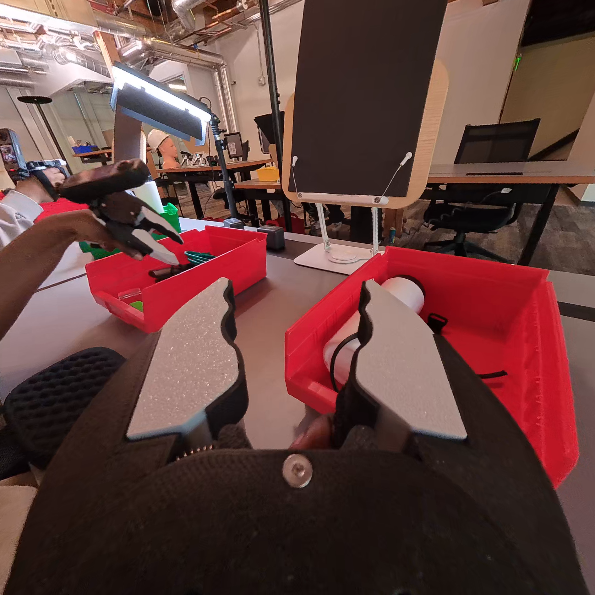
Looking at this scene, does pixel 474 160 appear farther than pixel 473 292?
Yes

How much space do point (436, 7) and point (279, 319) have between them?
55.8cm

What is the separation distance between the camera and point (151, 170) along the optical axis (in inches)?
148.10

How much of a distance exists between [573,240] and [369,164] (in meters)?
3.088

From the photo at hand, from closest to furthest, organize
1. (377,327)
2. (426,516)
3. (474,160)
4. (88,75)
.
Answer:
(426,516), (377,327), (474,160), (88,75)

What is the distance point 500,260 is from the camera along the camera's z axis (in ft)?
6.400

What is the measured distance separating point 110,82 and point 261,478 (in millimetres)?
7473

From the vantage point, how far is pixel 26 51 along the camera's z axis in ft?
14.141

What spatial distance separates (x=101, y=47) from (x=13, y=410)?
611.7 cm

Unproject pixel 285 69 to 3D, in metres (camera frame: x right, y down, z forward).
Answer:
(-0.224, -4.007, 4.425)

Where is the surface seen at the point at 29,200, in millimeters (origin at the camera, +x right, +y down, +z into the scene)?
(-744, -268, 699)

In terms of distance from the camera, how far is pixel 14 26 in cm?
383.9

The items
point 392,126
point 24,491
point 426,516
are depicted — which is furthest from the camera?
point 392,126

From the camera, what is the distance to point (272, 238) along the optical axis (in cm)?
73.3

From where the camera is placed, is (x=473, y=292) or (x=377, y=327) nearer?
(x=377, y=327)

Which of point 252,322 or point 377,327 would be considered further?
point 252,322

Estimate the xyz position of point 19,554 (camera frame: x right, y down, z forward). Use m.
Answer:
(-0.047, 0.043, 0.043)

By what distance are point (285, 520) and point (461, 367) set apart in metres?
0.065

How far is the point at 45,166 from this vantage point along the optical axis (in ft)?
2.382

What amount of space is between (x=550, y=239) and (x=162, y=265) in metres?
3.346

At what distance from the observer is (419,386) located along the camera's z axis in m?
0.072

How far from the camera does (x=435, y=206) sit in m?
1.842

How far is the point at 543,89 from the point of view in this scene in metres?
4.630
